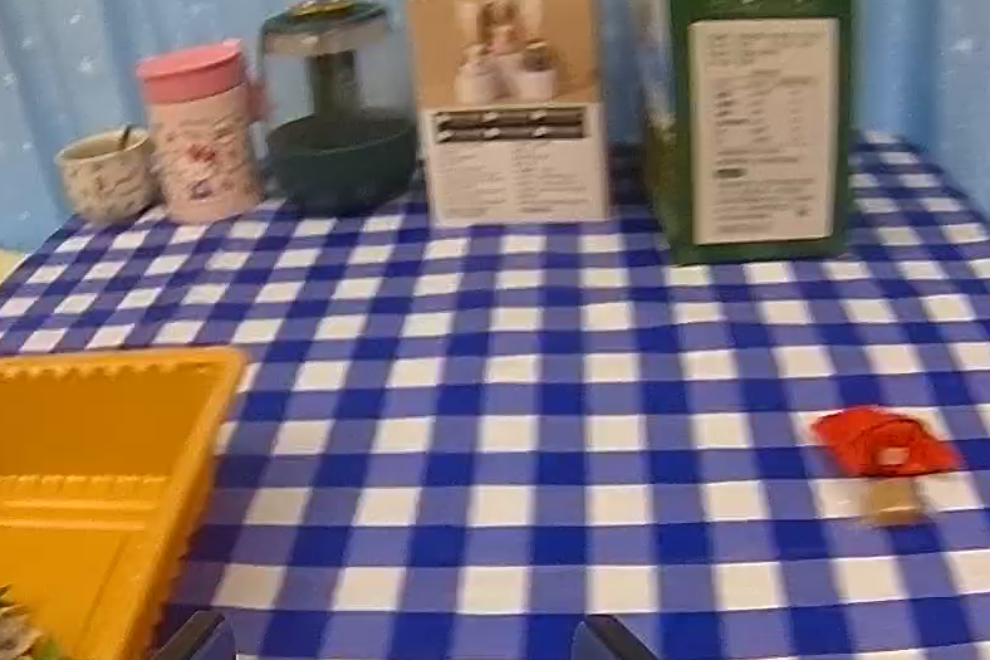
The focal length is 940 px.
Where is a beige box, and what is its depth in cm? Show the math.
Pixel: (506, 58)
Endpoints: (415, 98), (600, 86)
Apparent size = √((600 − 415)² + (98 − 86)²) = 185 px
Real size ≈ 13.2 cm
Depth = focal length × real size ÷ apparent size = 940 × 13.2 ÷ 185 = 67.1 cm
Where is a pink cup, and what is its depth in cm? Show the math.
Pixel: (200, 92)
Endpoints: (155, 143), (250, 124)
Apparent size = √((250 − 155)² + (143 − 124)²) = 97 px
Real size ≈ 8.1 cm
Depth = focal length × real size ÷ apparent size = 940 × 8.1 ÷ 97 = 78.5 cm
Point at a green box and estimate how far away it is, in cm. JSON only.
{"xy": [723, 23], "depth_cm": 50.8}
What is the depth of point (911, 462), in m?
0.41
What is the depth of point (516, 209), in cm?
68.3
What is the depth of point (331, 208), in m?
0.74
